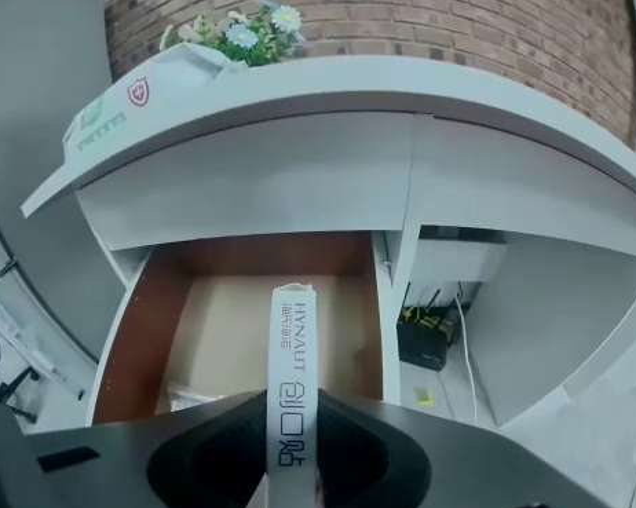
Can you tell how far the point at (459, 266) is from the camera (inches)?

25.5 in

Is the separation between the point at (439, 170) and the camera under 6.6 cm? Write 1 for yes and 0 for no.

0

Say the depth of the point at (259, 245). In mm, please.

263 mm

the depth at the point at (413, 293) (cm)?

77.4 cm

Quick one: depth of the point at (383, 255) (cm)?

18.9 cm

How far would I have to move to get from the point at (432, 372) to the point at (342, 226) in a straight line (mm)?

763 mm

